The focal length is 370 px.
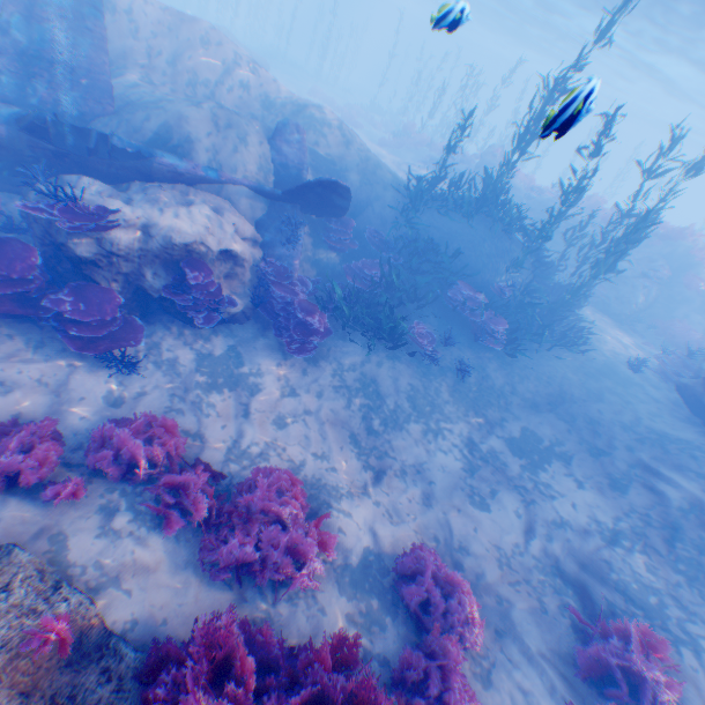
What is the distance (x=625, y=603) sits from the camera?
6457 mm

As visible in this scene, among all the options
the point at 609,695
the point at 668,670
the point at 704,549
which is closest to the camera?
the point at 609,695

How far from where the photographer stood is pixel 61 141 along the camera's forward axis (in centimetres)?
894

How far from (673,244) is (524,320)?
42.5ft

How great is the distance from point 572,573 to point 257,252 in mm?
9815

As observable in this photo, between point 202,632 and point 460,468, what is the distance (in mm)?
6138

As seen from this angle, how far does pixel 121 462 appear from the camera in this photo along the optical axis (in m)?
6.01

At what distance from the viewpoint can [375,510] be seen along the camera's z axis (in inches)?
283

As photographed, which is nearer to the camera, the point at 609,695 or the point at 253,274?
the point at 609,695

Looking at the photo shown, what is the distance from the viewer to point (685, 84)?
2943 centimetres

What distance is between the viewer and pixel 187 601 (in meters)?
4.68

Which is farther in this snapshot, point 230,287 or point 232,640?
point 230,287

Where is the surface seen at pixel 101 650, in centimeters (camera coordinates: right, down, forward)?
(-258, 306, 391)

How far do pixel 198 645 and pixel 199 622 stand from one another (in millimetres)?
1042

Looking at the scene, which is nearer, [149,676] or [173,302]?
[149,676]

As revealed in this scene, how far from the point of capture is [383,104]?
52.0 m

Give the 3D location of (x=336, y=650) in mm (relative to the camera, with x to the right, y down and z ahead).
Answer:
(-175, 3464, 4370)

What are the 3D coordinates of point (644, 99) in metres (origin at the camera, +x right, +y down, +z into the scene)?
(33.19, -28.70, 40.88)

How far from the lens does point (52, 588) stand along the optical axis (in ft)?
12.9

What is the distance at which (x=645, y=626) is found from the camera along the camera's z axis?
5.73 m

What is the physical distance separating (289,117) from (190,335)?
9286 millimetres

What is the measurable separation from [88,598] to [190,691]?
5.24 ft

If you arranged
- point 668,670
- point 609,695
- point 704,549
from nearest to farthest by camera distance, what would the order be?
point 609,695
point 668,670
point 704,549
